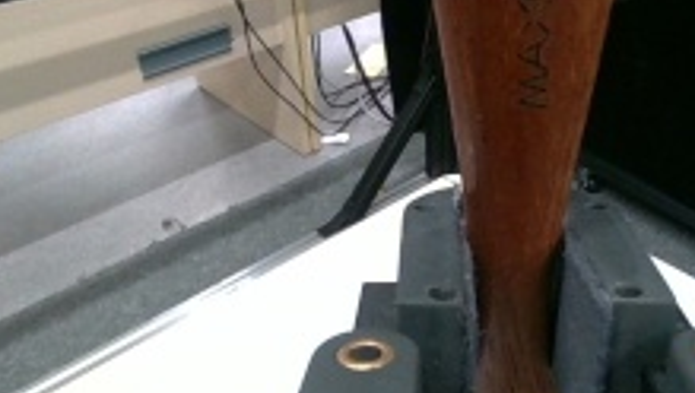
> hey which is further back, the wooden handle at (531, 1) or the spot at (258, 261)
spot at (258, 261)
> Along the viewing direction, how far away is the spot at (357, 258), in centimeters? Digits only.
59.7
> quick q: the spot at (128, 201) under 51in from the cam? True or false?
false
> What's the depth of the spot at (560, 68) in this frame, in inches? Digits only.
2.9
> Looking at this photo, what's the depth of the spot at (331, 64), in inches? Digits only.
76.4
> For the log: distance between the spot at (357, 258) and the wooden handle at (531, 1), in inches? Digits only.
20.9
